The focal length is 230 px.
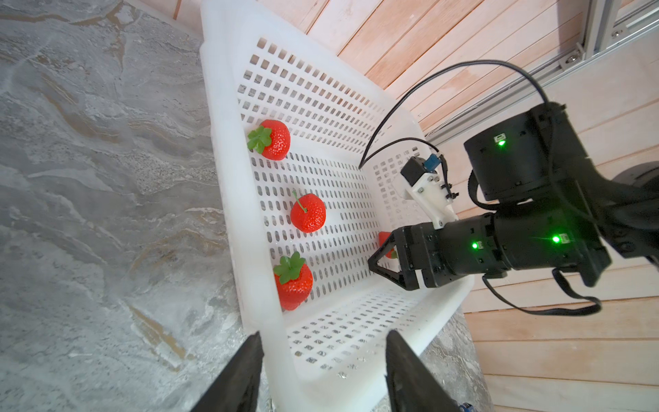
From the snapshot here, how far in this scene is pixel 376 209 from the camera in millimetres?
385

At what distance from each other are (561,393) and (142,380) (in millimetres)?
744

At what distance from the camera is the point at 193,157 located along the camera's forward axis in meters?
0.211

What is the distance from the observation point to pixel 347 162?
36.7 cm

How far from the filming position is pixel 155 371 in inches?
5.85

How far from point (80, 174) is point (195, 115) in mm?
104

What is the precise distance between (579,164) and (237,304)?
280 millimetres

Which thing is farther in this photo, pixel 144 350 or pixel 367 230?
pixel 367 230

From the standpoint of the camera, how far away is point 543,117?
0.556 ft

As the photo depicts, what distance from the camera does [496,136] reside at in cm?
18.6

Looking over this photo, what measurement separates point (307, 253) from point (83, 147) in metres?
0.197

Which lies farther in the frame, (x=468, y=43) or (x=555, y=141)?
(x=468, y=43)

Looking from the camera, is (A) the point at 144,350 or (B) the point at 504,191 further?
(B) the point at 504,191

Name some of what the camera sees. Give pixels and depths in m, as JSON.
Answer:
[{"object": "white perforated basket", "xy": [221, 106], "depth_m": 0.132}]

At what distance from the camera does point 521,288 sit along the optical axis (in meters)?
0.534

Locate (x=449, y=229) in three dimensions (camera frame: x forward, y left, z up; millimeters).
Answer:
(242, -132, -19)

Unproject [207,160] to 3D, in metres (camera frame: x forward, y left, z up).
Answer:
(0.219, 0.110, 0.045)

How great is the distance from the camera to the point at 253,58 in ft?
0.625
